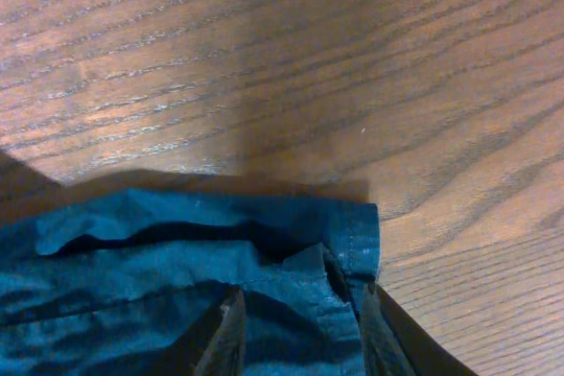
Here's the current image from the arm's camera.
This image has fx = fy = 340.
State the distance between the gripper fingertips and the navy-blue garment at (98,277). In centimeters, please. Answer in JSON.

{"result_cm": 8.9}

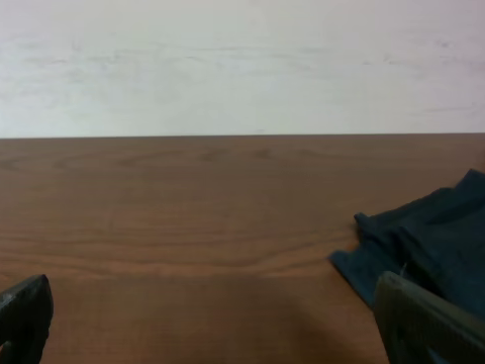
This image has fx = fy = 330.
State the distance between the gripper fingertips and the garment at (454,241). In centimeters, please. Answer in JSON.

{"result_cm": 34.6}

